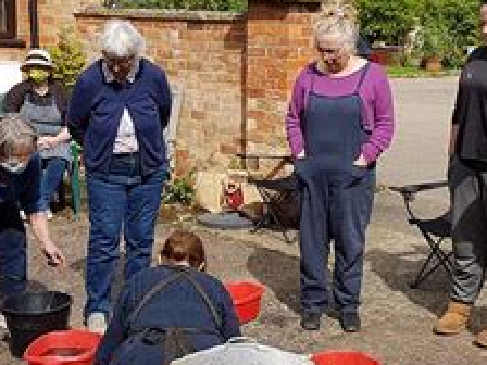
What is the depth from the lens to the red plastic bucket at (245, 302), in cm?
575.4
